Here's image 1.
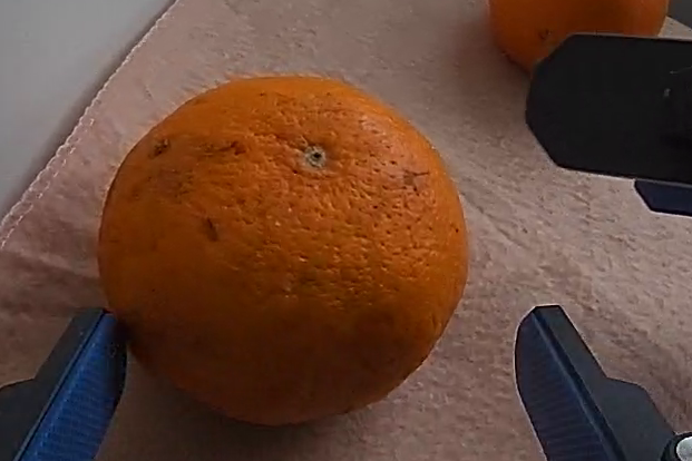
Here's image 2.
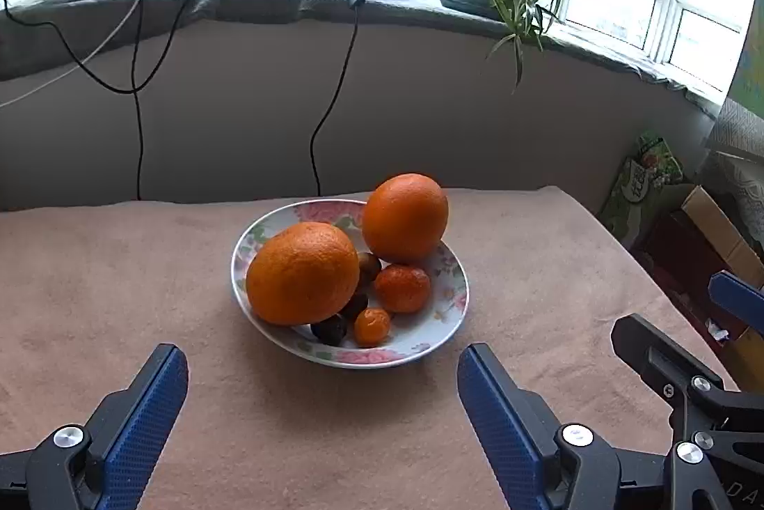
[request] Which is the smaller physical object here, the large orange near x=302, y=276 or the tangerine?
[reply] tangerine
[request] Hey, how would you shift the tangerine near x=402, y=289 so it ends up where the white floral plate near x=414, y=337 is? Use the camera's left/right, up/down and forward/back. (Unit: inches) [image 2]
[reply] right 0.2, then down 1.2, then back 0.7
